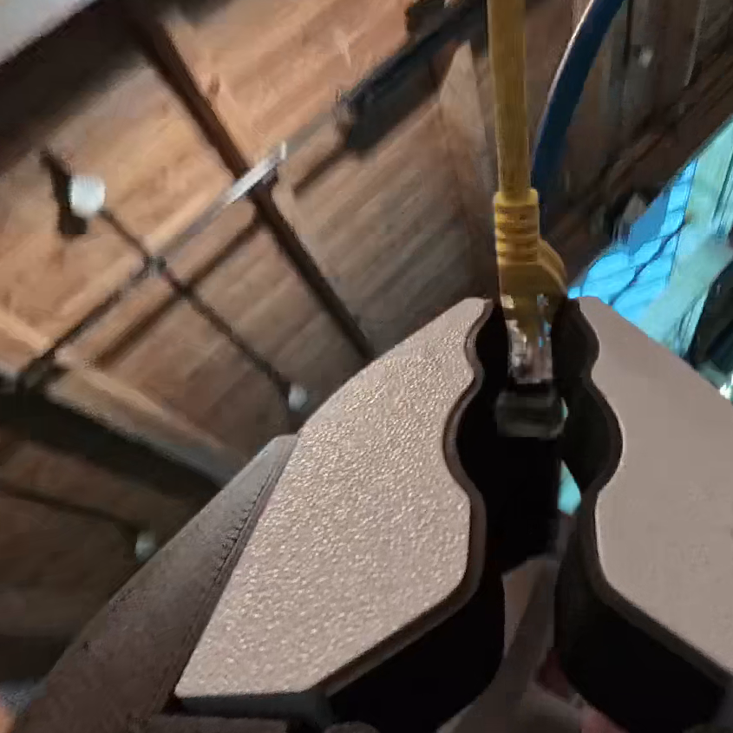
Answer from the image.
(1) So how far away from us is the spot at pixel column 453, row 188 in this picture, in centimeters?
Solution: 490.1 centimeters
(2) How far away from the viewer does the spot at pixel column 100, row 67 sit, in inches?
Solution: 114.7 inches
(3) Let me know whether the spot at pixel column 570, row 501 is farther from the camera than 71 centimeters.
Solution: no
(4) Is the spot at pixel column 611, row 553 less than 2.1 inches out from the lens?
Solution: no
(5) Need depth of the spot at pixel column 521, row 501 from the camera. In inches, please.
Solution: 5.7 inches
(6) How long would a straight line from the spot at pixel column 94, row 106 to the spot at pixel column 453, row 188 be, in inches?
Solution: 99.6 inches
